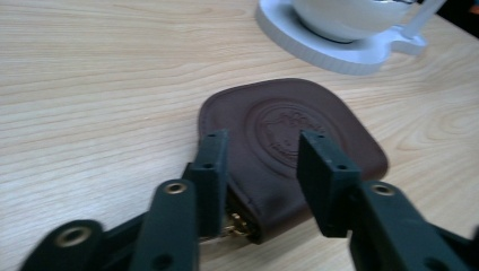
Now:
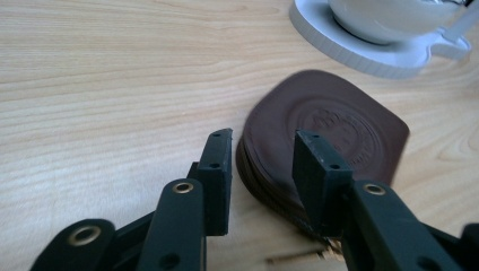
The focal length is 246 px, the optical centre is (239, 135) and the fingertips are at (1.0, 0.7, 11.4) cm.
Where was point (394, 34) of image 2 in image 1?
[355, 32]
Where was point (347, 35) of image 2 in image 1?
[311, 34]
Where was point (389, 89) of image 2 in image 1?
[351, 85]
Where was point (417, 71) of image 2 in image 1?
[378, 67]
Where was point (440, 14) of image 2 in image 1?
[393, 12]
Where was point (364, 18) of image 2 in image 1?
[325, 18]
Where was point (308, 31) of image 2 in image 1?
[273, 31]
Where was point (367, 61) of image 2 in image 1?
[331, 59]
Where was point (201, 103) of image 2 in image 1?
[165, 106]
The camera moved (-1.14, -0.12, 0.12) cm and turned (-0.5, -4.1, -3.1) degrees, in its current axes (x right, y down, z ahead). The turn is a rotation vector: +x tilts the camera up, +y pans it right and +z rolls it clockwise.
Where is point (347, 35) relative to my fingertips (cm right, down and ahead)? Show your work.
In image 1: (311, 34)
Lens distortion: small
Without the rotation = (311, 34) rotated by (0.5, 4.1, 3.1) degrees = (336, 34)
Shift in x = 336 - 347 = -11 px
Pixels from centre = 336 - 239 = 97 px
Depth = (focal length * move right - pixels from centre * move ahead) / shift = (246 * (-1.14) - 97 * 0.12) / (-11) = (-280.44 - 11.64) / (-11) = -292.08 / (-11) = 26.6 cm
Right of the camera = (x - centre x) * depth / focal length = (347 - 239) * 26.6 / 246 = 11.7 cm
Down from the camera = (y - centre y) * depth / focal length = (35 - 135) * 26.6 / 246 = -10.8 cm
Offset = (right, down, depth) - fingertips = (11.7, -10.8, 26.6) - (1.0, 0.7, 11.4) = (10.7, -11.5, 15.2) cm
Would closing now pinch that exact spot? no
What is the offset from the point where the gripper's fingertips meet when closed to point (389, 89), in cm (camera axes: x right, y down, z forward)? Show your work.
In image 1: (351, 85)
Lens distortion: small
Without the rotation = (351, 85) rotated by (0.5, 4.1, 3.1) degrees = (376, 88)
Shift in x = 376 - 389 = -13 px
Pixels from centre = 376 - 239 = 137 px
Depth = (focal length * move right - pixels from centre * move ahead) / shift = (246 * (-1.14) - 137 * 0.12) / (-13) = (-280.44 - 16.44) / (-13) = -296.88 / (-13) = 22.8 cm
Right of the camera = (x - centre x) * depth / focal length = (389 - 239) * 22.8 / 246 = 13.9 cm
Down from the camera = (y - centre y) * depth / focal length = (89 - 135) * 22.8 / 246 = -4.3 cm
Offset = (right, down, depth) - fingertips = (13.9, -4.3, 22.8) - (1.0, 0.7, 11.4) = (12.9, -5.0, 11.4) cm
Would closing now pinch that exact spot? no
